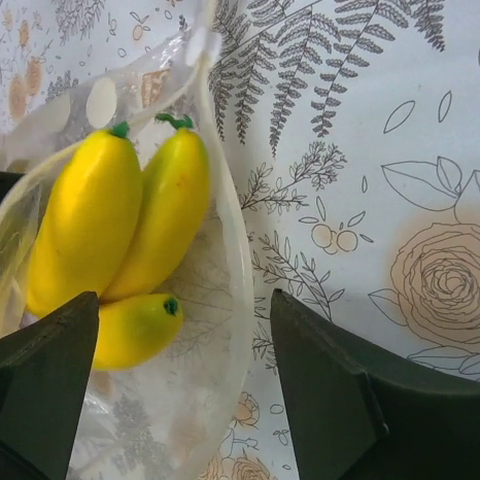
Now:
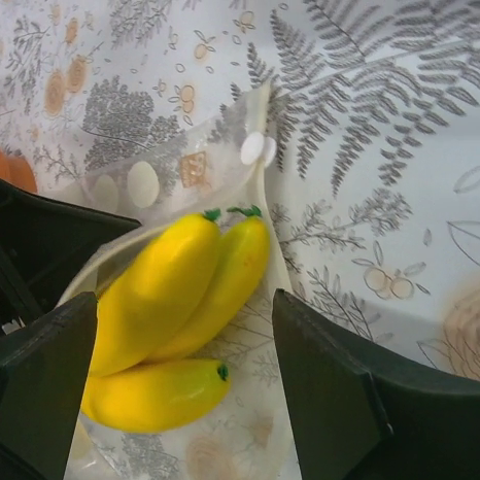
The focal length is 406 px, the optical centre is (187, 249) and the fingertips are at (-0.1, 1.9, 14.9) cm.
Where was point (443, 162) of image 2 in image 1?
[369, 104]
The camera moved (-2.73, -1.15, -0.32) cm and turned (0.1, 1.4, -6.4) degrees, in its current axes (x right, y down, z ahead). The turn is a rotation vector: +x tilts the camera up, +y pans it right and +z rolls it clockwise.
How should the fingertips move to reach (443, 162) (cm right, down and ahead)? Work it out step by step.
In image 1: (369, 104)
Lens distortion: small
Without the rotation = (369, 104) rotated by (-0.1, -1.4, 6.4) degrees = (372, 127)
Parallax in x = 372 - 443 = -71 px
Pixels from centre = 372 - 187 = 185 px
Depth = (focal length * move right - pixels from centre * move ahead) / parallax = (406 * (-2.73) - 185 * (-0.32)) / (-71) = (-1108.38 - (-59.2)) / (-71) = -1049.18 / (-71) = 14.8 cm
Right of the camera = (x - centre x) * depth / focal length = (443 - 187) * 14.8 / 406 = 9.3 cm
Down from the camera = (y - centre y) * depth / focal length = (162 - 249) * 14.8 / 406 = -3.2 cm
From the fingertips = (right, down, depth) - fingertips = (9.3, -3.2, 14.8) - (-0.1, 1.9, 14.9) = (9.4, -5.1, -0.1) cm
Between the fingers? no
